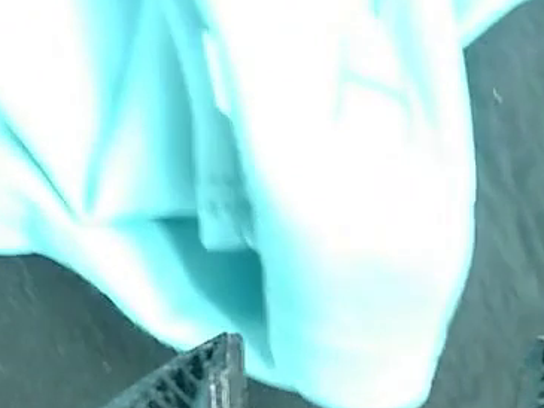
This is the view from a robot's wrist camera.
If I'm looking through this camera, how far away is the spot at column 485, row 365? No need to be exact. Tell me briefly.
Roughly 190 millimeters from the viewpoint.
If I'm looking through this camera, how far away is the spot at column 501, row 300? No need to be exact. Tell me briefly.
Roughly 187 millimeters from the viewpoint.
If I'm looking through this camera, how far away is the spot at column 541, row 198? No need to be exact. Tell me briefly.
Roughly 182 millimeters from the viewpoint.
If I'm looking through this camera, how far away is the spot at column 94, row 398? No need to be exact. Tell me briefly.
Roughly 194 millimeters from the viewpoint.
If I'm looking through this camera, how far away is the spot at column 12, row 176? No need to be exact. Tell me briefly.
Roughly 173 millimeters from the viewpoint.
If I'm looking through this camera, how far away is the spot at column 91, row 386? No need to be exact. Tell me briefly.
Roughly 194 millimeters from the viewpoint.
